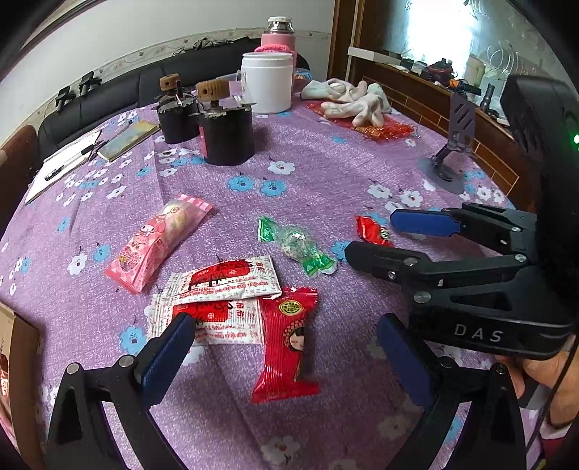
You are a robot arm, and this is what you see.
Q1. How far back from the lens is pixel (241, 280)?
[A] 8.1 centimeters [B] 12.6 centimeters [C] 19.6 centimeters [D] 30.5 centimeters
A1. B

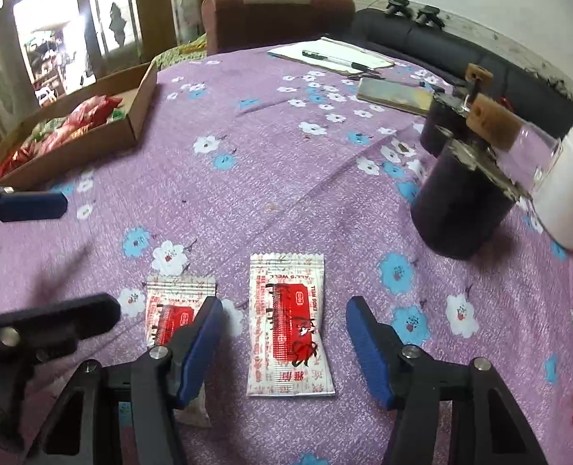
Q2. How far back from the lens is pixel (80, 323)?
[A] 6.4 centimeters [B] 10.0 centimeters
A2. A

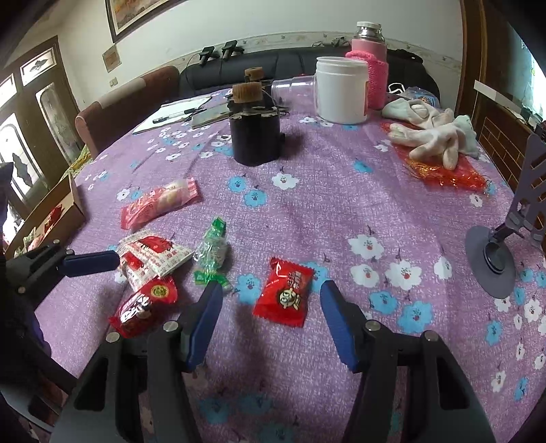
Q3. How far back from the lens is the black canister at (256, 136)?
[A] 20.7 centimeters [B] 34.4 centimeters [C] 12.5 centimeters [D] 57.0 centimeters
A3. A

